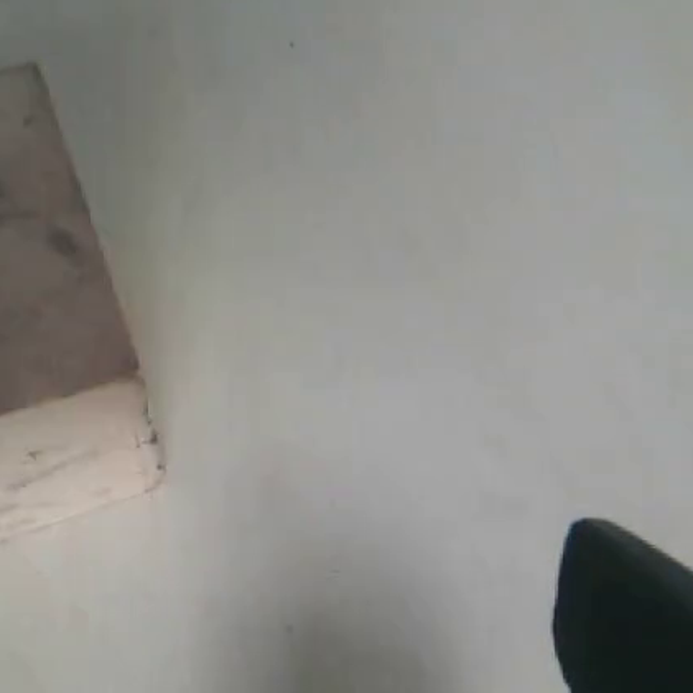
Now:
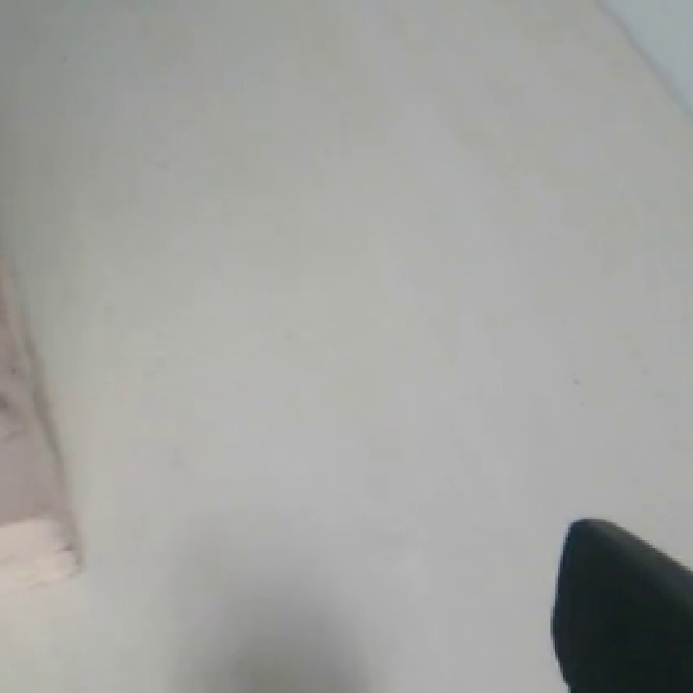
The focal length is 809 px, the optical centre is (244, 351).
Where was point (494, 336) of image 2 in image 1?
[651, 283]
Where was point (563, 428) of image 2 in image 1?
out of view
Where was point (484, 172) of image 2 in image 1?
[662, 86]
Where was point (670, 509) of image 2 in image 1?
out of view
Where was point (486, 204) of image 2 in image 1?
[660, 125]
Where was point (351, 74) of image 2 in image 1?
out of view
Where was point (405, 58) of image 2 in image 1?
out of view
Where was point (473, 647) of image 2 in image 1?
hidden
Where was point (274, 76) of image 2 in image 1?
out of view
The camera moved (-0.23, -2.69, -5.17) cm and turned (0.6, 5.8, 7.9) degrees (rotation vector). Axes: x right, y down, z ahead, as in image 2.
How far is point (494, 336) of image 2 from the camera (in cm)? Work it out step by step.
Same point in image 1: (651, 283)
Lens distortion: small
With the camera's turn undone = (651, 283) rotated by (-0.6, -5.8, -7.9) degrees = (541, 247)
Disparity in y = 247 - 336 = -89 px
Pixels from centre = 247 - 351 = -104 px
Depth = (focal length × move down - pixels from centre × move ahead) / disparity = (809 × (-2.69) - (-104) × (-5.17)) / (-89) = (-2176.21 - 537.68) / (-89) = -2713.89 / (-89) = 30.5 cm
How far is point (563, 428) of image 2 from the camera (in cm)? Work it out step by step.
Same point in image 1: out of view, so can't triangulate
Depth ≈ 29.4 cm
